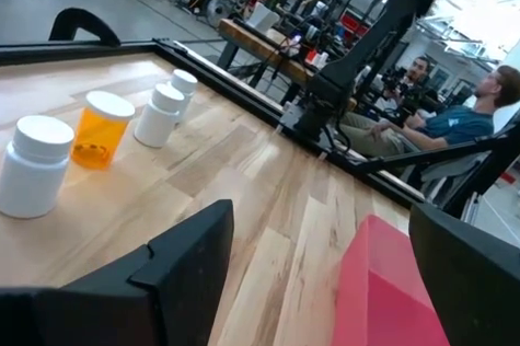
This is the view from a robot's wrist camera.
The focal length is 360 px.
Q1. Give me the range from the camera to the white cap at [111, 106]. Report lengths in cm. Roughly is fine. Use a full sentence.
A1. The white cap at [111, 106] lies at roughly 34 centimeters from the camera.

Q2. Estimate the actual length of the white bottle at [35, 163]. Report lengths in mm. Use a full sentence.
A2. The object referred to as the white bottle at [35, 163] is roughly 77 millimeters long.

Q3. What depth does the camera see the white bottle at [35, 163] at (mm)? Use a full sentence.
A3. From the viewpoint of this photo, the white bottle at [35, 163] is 246 millimeters away.

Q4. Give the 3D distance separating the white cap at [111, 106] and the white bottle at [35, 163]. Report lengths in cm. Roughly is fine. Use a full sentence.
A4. The white cap at [111, 106] and the white bottle at [35, 163] sit about 10 centimeters from each other.

